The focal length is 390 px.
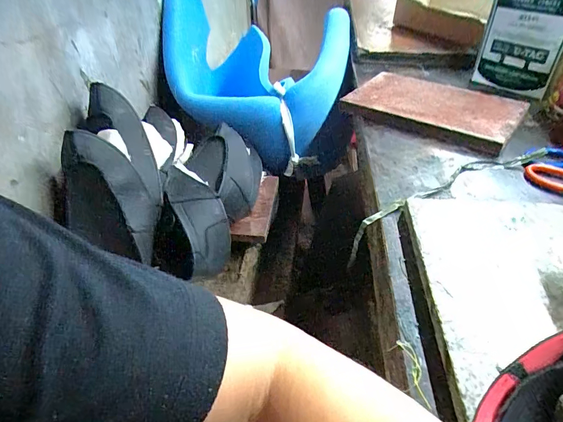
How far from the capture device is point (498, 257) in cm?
40.2

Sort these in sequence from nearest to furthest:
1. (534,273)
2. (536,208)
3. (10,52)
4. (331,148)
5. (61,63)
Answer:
(534,273) → (536,208) → (10,52) → (61,63) → (331,148)

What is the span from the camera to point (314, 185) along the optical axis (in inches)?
38.52

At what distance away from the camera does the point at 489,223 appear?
444mm

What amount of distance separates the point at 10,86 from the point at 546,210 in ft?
2.302

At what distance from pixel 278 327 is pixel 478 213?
34.7 centimetres

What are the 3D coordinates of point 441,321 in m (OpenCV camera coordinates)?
(0.139, 0.096, 0.337)

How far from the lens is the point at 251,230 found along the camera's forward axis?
72.4 centimetres

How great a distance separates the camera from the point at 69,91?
645 millimetres

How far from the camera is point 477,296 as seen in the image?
365mm

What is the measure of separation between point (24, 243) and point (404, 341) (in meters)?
0.302

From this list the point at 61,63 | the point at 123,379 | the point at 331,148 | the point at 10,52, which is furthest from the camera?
the point at 331,148

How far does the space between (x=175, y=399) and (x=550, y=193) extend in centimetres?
54.1

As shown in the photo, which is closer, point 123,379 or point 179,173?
point 123,379

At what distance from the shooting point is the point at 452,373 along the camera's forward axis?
0.303 metres

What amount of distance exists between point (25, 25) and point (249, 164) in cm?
48.8

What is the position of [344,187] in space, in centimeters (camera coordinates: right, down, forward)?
(15.9, -5.9, 98.1)

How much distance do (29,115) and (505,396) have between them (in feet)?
2.134

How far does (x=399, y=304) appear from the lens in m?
0.374

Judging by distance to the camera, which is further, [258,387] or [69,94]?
[69,94]

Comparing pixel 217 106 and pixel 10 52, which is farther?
pixel 217 106

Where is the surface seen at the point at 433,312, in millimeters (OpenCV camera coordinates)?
(137, 92, 351)

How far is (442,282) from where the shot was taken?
1.225ft
